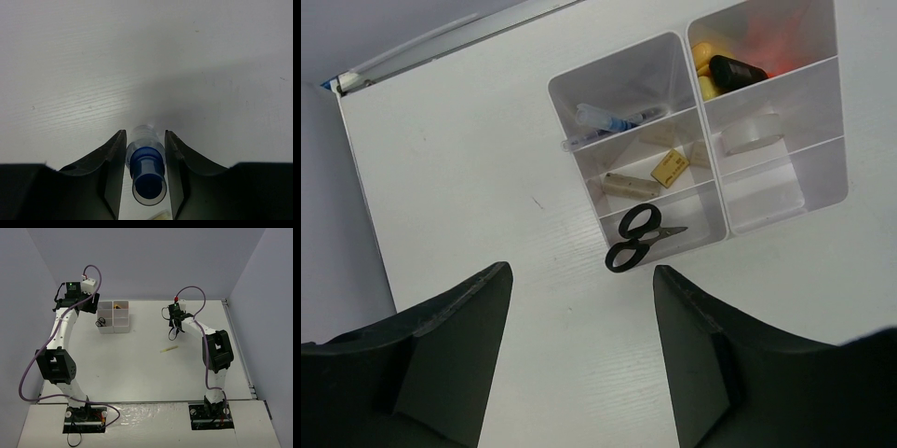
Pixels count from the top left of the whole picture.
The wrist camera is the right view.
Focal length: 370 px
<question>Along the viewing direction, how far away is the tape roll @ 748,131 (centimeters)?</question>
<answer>31.4 cm.</answer>
